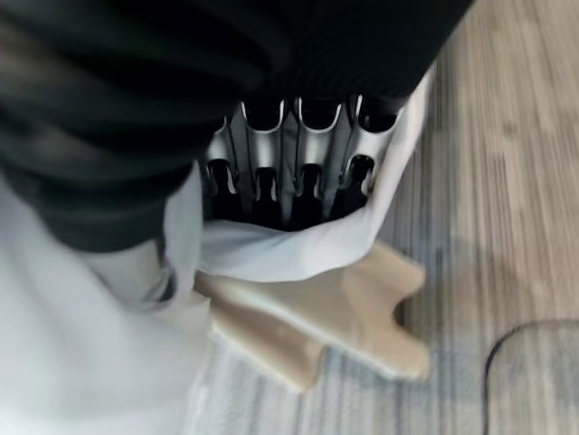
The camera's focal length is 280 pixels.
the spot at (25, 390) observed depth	8 cm
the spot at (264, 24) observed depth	5 cm
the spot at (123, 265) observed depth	8 cm
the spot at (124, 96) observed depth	5 cm
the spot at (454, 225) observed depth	53 cm
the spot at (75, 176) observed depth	6 cm
